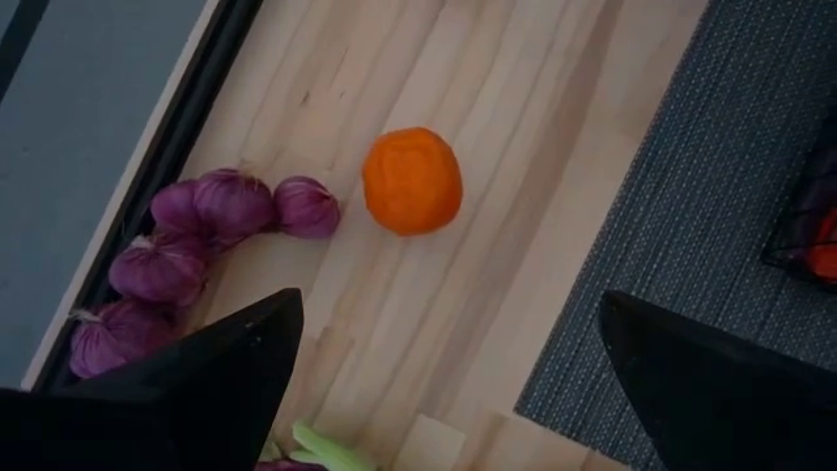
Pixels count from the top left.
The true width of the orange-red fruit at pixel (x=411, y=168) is 0.06 m.
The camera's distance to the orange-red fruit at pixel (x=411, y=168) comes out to 0.27 m.
